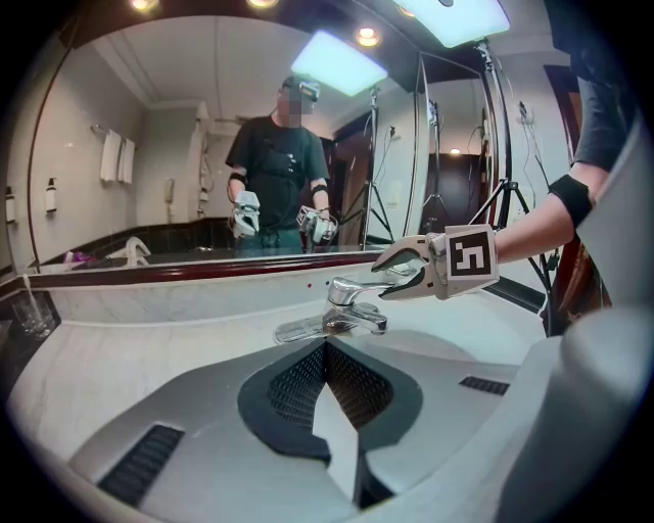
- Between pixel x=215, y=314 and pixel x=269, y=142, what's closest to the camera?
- Pixel x=215, y=314
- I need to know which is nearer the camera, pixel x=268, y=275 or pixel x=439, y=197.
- Pixel x=268, y=275
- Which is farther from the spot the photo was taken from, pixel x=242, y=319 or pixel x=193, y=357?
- Pixel x=242, y=319
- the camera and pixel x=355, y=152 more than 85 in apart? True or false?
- False
